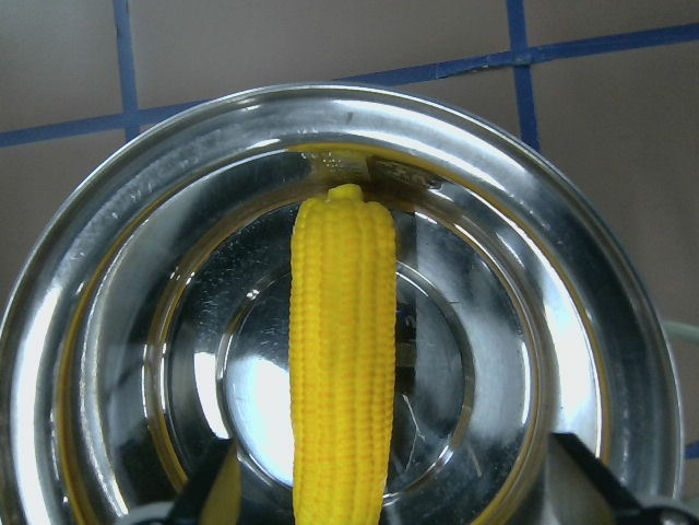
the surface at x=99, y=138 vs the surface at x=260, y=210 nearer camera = The surface at x=260, y=210
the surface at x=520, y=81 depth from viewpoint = 303 millimetres
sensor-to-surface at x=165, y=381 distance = 262 millimetres
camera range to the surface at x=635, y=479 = 172 millimetres
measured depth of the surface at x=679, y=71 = 295 millimetres
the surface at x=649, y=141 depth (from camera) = 296 millimetres
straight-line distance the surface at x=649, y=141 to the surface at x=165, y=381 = 303 millimetres
